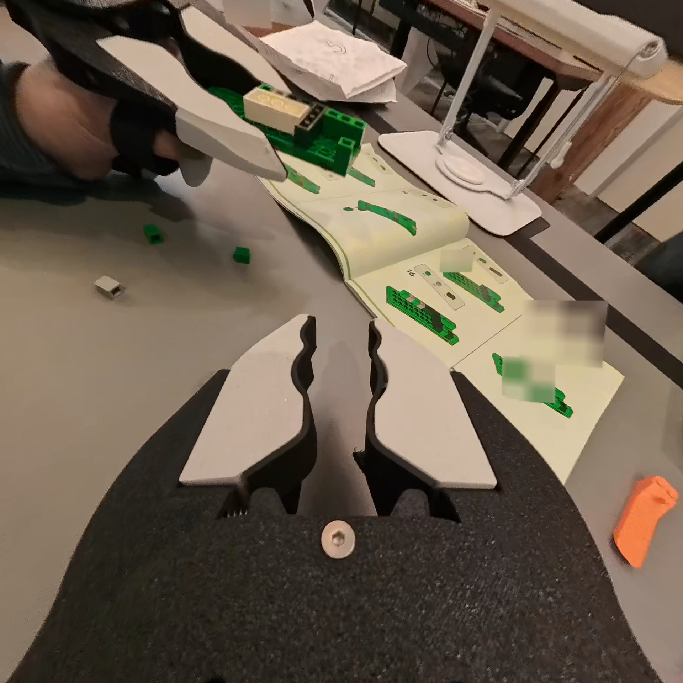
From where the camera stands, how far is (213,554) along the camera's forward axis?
47 mm

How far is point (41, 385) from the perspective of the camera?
13.6 cm

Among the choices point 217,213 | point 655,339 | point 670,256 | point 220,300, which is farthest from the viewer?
point 670,256

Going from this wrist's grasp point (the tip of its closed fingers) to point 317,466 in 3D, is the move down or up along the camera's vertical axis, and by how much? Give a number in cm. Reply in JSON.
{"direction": "down", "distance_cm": 7.5}

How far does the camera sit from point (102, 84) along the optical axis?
129 mm

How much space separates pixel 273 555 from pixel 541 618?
4.1 centimetres

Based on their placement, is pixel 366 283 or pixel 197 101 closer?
pixel 197 101

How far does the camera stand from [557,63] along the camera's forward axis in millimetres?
1127

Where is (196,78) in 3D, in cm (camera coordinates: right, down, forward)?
(-8.6, -15.7, 17.1)

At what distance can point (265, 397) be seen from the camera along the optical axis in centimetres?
8.3

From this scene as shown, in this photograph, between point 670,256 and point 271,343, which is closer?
point 271,343

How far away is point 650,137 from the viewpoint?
2.399m

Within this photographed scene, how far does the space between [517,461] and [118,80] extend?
20.8cm

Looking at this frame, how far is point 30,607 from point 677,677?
29.0 cm

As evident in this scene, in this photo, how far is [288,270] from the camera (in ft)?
0.725

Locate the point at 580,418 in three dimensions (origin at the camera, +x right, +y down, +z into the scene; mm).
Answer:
(182, 59, 218)

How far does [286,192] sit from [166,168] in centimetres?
11.6

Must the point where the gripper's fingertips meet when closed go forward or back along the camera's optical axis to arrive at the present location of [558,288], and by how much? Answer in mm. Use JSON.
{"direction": "forward", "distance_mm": 177}

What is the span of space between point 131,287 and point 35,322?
0.047 m

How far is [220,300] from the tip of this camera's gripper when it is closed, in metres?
0.094

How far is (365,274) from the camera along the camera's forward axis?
0.240 metres

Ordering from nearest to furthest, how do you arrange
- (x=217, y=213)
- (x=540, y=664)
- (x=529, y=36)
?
1. (x=540, y=664)
2. (x=217, y=213)
3. (x=529, y=36)

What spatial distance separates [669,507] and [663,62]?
1.137 ft

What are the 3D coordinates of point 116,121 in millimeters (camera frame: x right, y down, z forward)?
(-116, -113, 147)

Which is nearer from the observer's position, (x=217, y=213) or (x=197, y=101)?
(x=197, y=101)

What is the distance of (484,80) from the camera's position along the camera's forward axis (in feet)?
5.767

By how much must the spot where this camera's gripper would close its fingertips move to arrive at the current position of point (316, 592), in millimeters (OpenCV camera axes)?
(-4, 48, -100)
